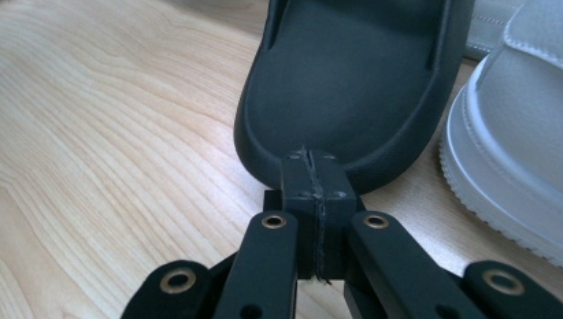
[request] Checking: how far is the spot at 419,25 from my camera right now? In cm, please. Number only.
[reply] 11.1
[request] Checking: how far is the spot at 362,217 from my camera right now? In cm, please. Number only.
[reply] 7.4
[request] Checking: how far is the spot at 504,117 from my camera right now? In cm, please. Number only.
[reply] 9.3
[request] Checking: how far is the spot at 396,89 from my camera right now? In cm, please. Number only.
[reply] 10.1
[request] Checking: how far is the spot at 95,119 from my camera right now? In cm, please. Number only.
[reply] 21.0
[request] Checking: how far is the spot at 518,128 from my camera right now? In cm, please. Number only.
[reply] 8.9
